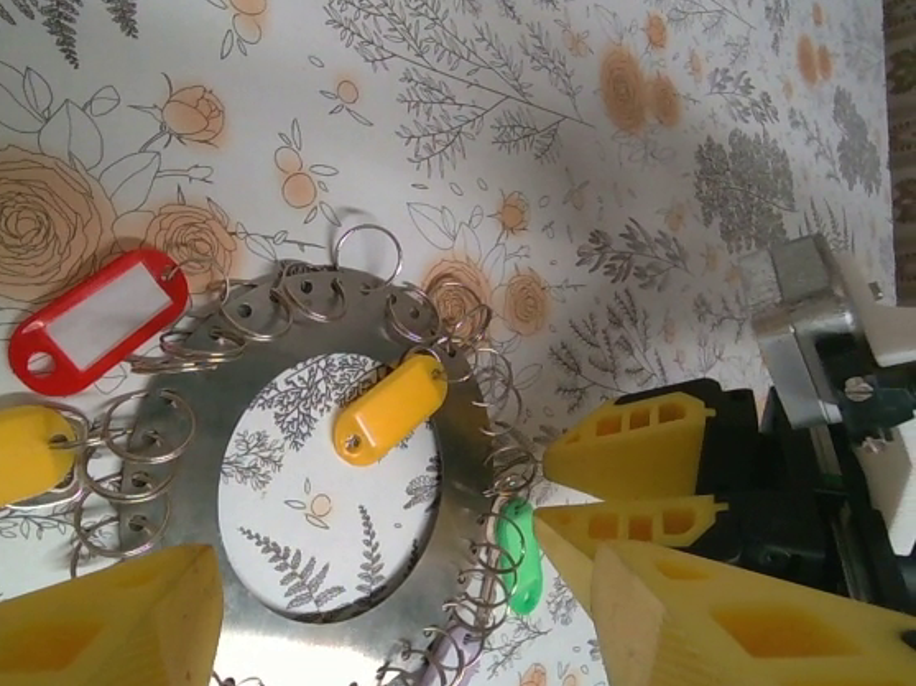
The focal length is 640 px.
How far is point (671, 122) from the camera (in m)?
0.365
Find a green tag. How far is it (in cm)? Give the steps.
Pixel: (522, 558)
Opposite edges: (514, 499), (525, 614)
Size in the image = sqrt((525 - 514)^2 + (614 - 499)^2) = 116 px
True size: about 4.9 cm
Distance = focal length * true size / size in the image = 640 * 4.9 / 116 = 27.0 cm
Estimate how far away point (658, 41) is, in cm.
36.0
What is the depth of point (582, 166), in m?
0.308
